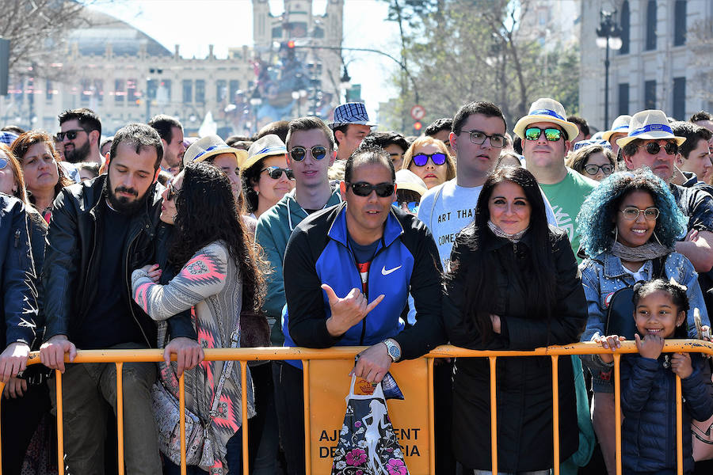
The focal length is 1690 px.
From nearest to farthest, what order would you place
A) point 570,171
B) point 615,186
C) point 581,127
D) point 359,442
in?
1. point 359,442
2. point 615,186
3. point 570,171
4. point 581,127

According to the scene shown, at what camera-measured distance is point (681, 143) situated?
12102mm

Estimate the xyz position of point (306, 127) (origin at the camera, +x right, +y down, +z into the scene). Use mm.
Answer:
(-313, -682, 10516)

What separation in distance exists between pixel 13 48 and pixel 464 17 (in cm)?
3343

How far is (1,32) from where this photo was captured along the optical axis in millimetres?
40719

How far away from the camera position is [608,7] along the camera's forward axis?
76250mm

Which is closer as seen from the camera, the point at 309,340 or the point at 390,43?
the point at 309,340

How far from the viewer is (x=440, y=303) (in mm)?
7992

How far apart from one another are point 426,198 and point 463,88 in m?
62.9

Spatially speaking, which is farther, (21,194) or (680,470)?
(21,194)

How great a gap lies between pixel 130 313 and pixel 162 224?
0.48 m

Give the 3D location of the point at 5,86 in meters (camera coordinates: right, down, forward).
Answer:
(-4.70, -2.02, 22.64)

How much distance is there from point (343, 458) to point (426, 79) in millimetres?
68269

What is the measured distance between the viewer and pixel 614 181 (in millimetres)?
9219

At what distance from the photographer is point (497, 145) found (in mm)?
9969

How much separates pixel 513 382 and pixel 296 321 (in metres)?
1.07

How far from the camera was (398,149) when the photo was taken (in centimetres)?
1485

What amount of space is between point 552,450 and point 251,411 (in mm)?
1590

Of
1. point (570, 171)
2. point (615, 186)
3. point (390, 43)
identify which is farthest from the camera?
point (390, 43)

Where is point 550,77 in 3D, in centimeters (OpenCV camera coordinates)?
(891, -732, 7756)

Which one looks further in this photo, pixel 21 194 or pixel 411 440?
pixel 21 194

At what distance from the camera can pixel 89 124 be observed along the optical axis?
16203mm

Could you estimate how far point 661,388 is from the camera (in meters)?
8.23
